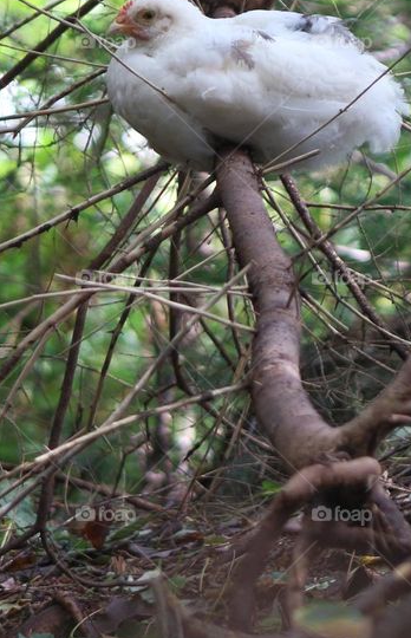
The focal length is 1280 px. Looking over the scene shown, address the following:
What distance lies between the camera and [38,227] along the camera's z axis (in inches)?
117

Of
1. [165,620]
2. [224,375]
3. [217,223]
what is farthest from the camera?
[224,375]

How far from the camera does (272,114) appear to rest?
2.79 metres

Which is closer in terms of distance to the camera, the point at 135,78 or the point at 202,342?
the point at 135,78

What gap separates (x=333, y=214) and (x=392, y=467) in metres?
1.26

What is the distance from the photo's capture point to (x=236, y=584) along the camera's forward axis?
1.98 m

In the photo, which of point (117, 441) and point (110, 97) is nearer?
point (110, 97)

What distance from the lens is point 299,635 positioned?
174cm

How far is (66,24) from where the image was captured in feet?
8.89

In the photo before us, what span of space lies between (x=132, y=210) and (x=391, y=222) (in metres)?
1.16

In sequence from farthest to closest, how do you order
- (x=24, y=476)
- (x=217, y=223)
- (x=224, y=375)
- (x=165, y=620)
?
(x=224, y=375), (x=217, y=223), (x=24, y=476), (x=165, y=620)

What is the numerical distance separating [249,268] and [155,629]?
72 centimetres

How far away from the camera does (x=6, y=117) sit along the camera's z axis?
2.96m

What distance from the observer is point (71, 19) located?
3.33 metres

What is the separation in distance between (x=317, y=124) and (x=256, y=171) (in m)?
0.17

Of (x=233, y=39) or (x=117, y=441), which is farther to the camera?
(x=117, y=441)

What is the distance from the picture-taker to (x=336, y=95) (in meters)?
2.84

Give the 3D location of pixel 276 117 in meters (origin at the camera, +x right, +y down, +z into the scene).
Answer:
(0.16, -0.44, 2.81)

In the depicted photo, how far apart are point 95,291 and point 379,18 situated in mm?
2571

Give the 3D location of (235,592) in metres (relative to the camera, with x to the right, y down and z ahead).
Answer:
(0.05, 0.41, 1.98)

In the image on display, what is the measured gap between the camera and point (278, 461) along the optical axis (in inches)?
112

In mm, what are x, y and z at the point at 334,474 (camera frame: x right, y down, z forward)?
(188, 224, 1884)

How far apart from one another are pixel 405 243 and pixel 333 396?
3.28 feet
